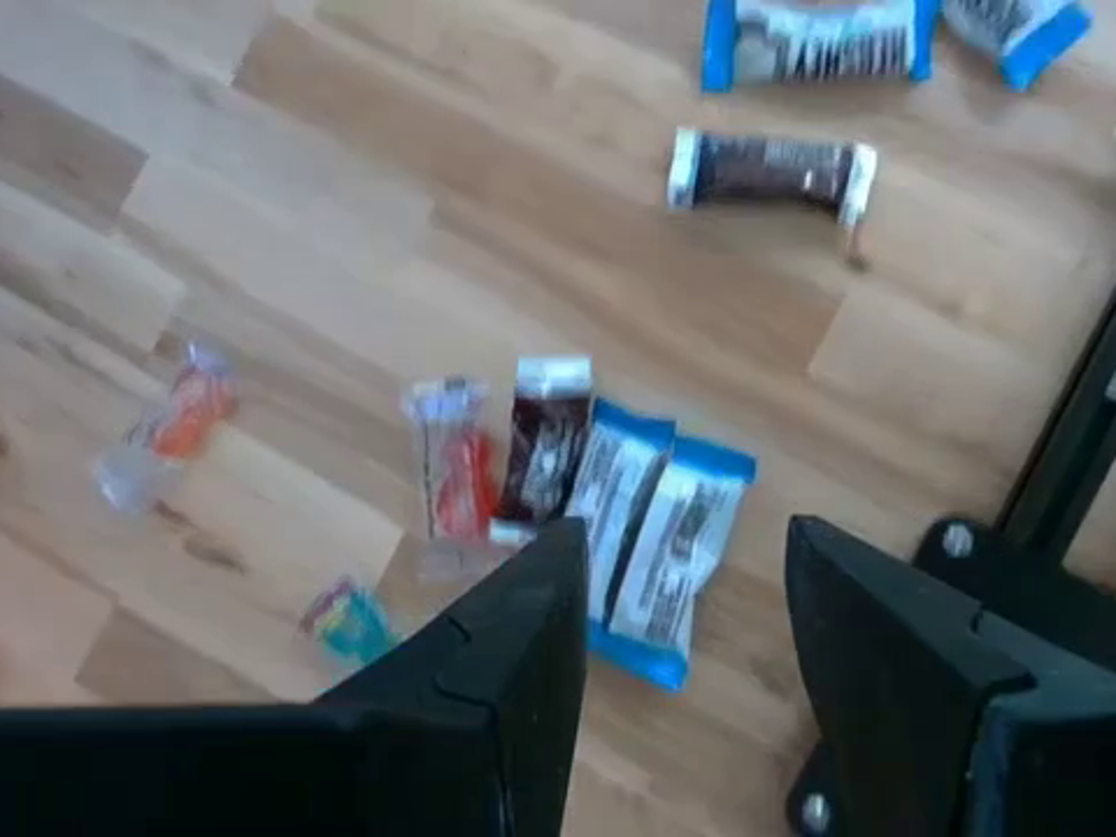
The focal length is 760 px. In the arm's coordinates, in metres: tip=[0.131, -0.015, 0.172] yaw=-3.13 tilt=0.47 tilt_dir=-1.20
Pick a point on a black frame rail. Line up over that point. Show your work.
Black frame rail: at (1084, 410)
Where the gripper would land: (737, 504)
Error right in the picture ≈ 0.122 m
Error up in the picture ≈ 0.035 m
Picture right, in the arm's axes = (cos(yaw), sin(yaw)) = (cos(-3.13), sin(-3.13)) = (-1.000, -0.012)
Picture up, in the arm's axes = (-sin(yaw), cos(yaw)) = (0.012, -1.000)
Move = error right * picture right + error up * picture up = 0.122 * (-1.000, -0.012) + 0.035 * (0.012, -1.000) = (-0.122, -0.036) m
Target = tip + move = (0.131, -0.015) + (-0.122, -0.036) = (0.009, -0.051) m
Distance to move = sqrt((-0.122)^2 + (-0.036)^2) = 0.127 m
Lined up before the move (within 0.02 m)? 0.127 >= 0.02, so no
